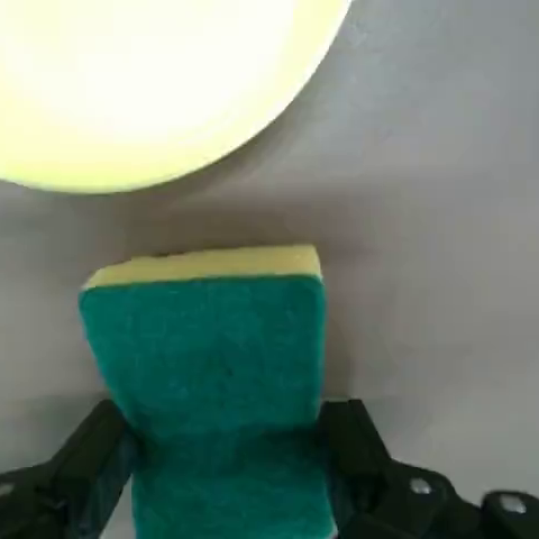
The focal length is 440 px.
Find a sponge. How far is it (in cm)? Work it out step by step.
Pixel: (206, 339)
Edges: (115, 399), (320, 391)
Size in pixels = sqrt((320 - 115)^2 + (399 - 391)^2) = 205 px
True size ≈ 5.8 cm
Depth = focal length * true size / size in pixels = 440 * 5.8 / 205 = 12.4 cm
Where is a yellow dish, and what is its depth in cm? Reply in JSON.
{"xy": [85, 96], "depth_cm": 12.5}
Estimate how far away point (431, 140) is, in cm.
13.8
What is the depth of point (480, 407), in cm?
16.5
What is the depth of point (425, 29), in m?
0.129
